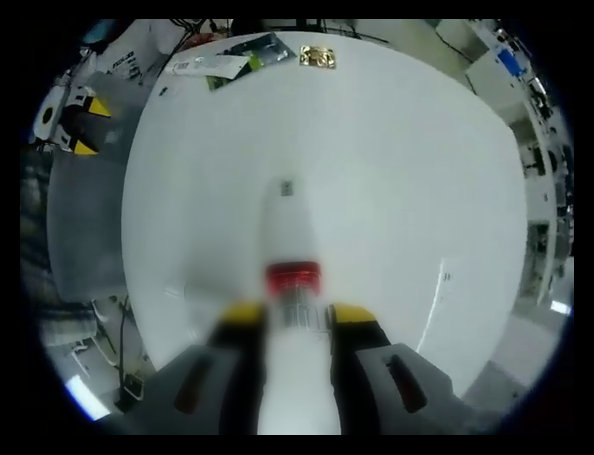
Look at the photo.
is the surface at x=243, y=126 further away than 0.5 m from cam No
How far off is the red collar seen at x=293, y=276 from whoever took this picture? 0.120 m
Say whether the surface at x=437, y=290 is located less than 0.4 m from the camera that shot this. Yes
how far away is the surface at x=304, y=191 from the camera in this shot 0.234 m
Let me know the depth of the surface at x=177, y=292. 0.204 m
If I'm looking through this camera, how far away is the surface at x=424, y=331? 0.246 m
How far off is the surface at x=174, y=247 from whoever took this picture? 0.233 m
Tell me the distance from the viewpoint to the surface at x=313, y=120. 0.231 m
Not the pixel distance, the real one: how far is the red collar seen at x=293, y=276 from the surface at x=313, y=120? 0.215 m
